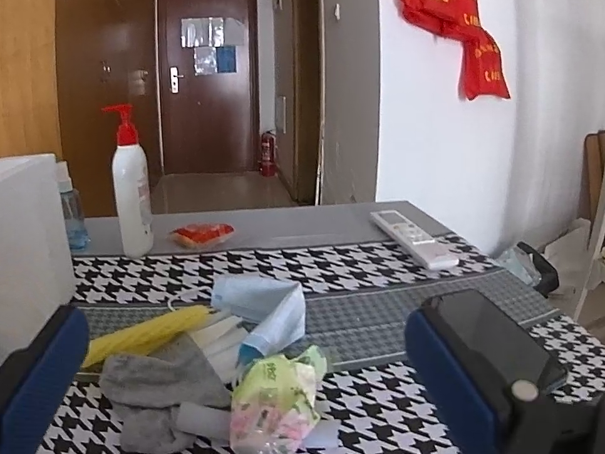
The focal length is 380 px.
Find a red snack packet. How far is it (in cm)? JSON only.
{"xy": [201, 233], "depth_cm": 50.9}
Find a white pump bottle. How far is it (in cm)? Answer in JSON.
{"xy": [129, 199], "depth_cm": 46.8}
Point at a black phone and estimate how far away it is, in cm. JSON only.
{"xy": [490, 335], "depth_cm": 27.9}
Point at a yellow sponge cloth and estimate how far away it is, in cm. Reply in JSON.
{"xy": [146, 333], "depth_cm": 28.9}
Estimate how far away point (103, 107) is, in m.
1.98
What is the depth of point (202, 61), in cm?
371.9
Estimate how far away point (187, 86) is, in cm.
378.2
